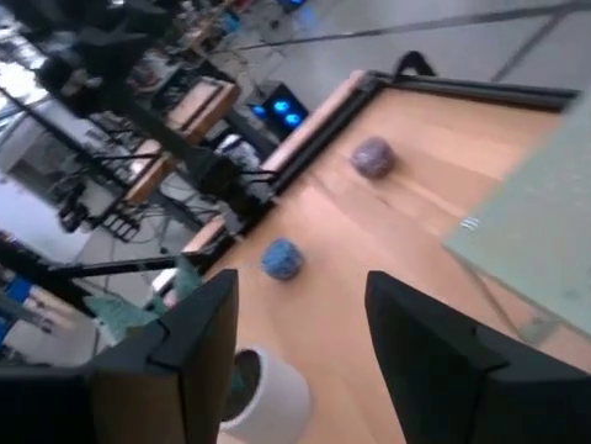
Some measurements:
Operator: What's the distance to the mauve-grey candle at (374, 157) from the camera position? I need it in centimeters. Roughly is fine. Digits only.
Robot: 60
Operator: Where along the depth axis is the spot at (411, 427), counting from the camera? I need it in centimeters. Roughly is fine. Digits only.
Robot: 8
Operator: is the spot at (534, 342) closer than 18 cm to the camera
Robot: no
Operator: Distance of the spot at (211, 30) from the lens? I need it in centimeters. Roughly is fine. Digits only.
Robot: 504
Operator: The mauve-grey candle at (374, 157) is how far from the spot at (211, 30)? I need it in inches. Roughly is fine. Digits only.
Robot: 204
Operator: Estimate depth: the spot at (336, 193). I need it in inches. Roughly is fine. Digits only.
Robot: 27
